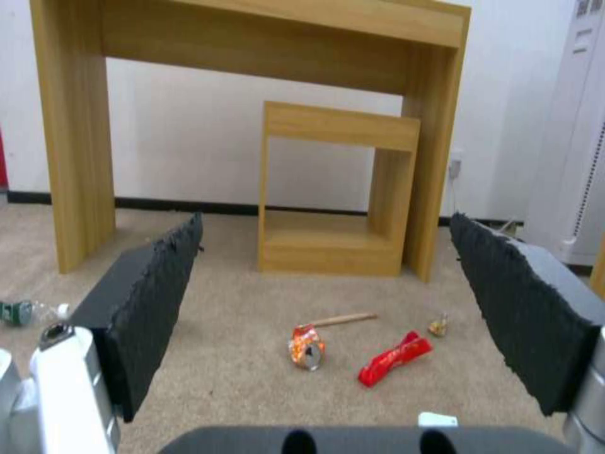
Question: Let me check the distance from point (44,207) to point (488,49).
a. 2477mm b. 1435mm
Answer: a.

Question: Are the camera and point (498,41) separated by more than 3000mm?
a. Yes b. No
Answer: b.

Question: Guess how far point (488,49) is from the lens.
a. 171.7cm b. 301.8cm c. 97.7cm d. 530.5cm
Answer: a.

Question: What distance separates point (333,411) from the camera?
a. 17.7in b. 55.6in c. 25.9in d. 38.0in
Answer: c.

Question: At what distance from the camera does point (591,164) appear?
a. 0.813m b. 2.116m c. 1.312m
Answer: c.

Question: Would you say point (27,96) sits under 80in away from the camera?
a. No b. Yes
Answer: b.

